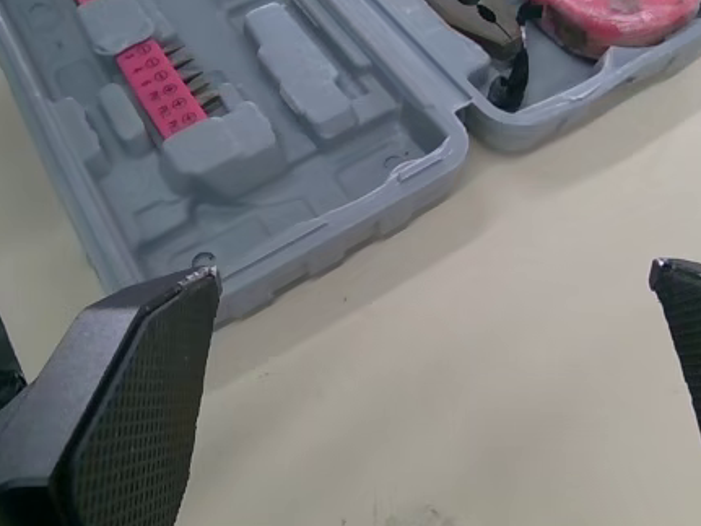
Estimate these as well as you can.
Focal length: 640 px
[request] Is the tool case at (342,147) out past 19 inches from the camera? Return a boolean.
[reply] false
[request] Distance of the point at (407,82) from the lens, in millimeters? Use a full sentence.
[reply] Seen from the camera, the point at (407,82) lies at a depth of 216 millimeters.
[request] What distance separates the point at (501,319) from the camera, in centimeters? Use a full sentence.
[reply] Looking through the camera, the point at (501,319) is about 19.0 centimeters away.
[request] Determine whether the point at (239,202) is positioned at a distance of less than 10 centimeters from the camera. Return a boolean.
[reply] false
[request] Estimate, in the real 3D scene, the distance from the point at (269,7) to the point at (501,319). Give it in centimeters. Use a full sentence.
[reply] The point at (501,319) lies at a distance from the point at (269,7) of about 14.5 centimeters.
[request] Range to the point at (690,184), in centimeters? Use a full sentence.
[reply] The point at (690,184) sits 21.2 centimeters from the camera.
